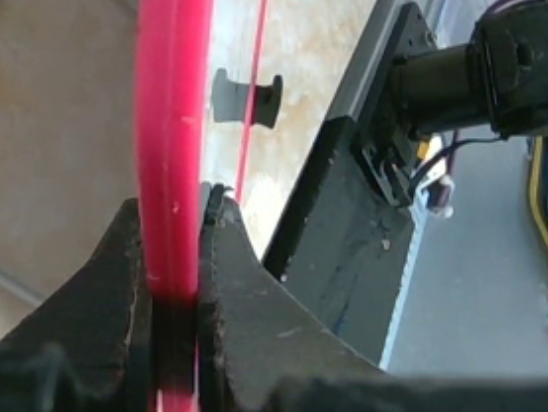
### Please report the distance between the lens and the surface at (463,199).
28.4 inches

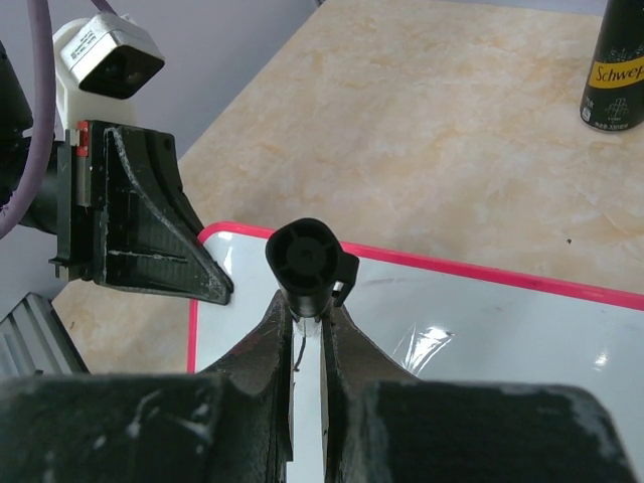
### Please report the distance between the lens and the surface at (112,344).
19.7 inches

